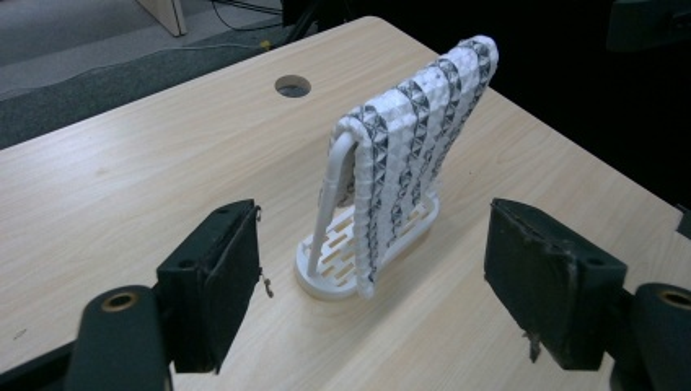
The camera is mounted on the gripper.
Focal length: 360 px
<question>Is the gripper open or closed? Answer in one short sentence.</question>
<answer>The gripper is open.</answer>
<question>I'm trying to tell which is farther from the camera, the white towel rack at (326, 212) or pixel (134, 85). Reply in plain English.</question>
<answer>Ranking the white towel rack at (326, 212) and pixel (134, 85) by depth, the farther comes out as pixel (134, 85).</answer>
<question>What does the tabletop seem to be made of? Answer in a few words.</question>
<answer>Light-coloured wood or wood laminate</answer>
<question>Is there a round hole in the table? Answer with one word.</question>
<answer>Yes</answer>
